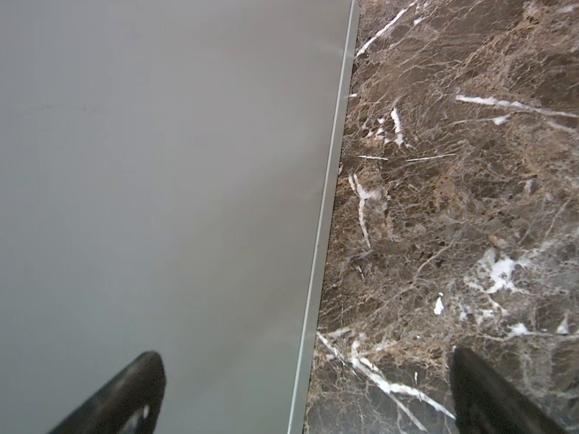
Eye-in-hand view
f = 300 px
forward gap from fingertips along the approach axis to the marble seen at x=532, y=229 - 4.3 inches
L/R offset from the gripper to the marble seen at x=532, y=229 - 6.2 inches to the right
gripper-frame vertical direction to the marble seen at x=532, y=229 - down
